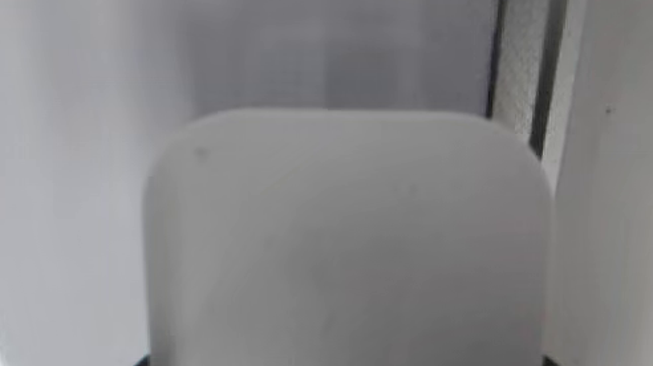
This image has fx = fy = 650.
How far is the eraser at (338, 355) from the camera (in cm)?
10.0
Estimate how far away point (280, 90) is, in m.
0.152
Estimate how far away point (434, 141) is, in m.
0.095
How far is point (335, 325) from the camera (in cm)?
9.8
